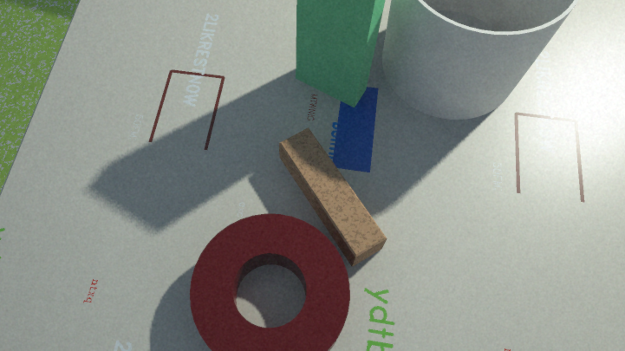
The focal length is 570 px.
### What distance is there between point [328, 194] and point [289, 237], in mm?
28 millimeters

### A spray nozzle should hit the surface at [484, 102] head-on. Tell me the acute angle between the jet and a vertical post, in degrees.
87°

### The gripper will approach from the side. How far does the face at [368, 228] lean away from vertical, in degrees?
90°

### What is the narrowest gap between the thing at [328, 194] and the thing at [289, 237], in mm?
5 millimeters

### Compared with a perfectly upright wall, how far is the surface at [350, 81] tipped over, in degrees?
0°

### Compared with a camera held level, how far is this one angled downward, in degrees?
66°

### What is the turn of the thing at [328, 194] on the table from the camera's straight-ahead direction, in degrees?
37°

